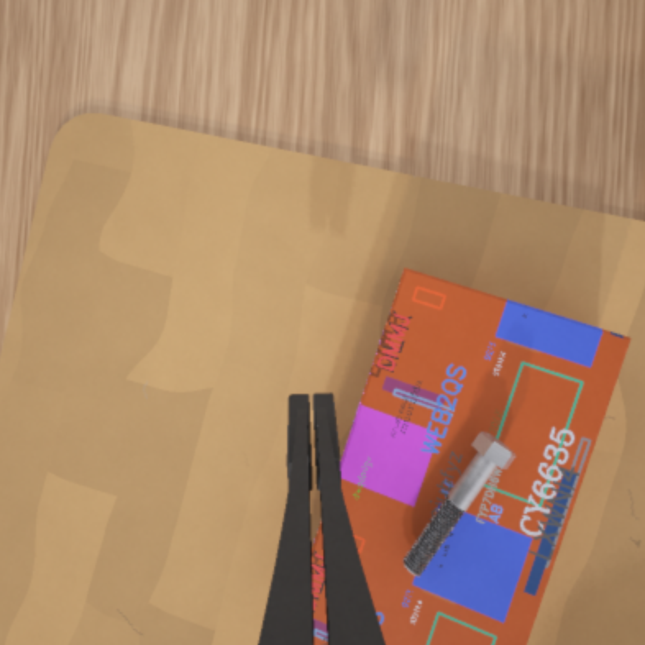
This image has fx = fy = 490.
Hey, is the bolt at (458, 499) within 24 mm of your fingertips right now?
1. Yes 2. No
2
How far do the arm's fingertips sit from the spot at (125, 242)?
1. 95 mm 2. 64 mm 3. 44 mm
1
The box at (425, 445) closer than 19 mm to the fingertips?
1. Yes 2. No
2
